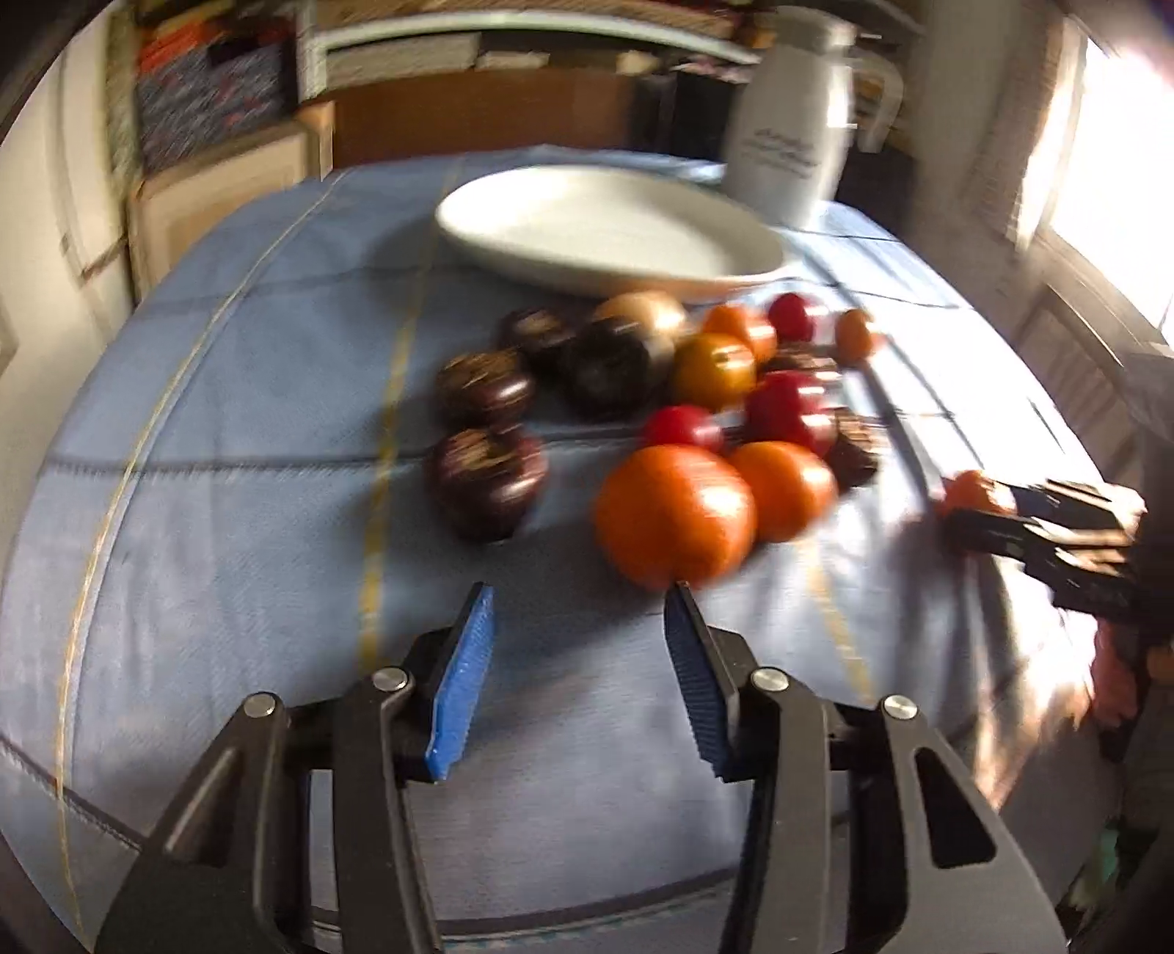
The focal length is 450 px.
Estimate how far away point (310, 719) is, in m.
0.067
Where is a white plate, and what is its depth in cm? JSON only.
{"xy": [585, 230], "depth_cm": 31.7}
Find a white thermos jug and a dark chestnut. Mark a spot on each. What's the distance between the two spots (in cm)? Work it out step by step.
White thermos jug: at (789, 137), depth ≈ 34.9 cm
Dark chestnut: at (486, 475), depth ≈ 14.3 cm
Offset in the image plane ≈ 46.0 cm
Depth offset = 34.9 − 14.3 = 20.6 cm
Straight-line distance = √(offset in the image plane² + depth offset²) = √(46.0² + 20.6²) = 50.4 cm
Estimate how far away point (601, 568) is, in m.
0.149
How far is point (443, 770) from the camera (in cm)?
6.4
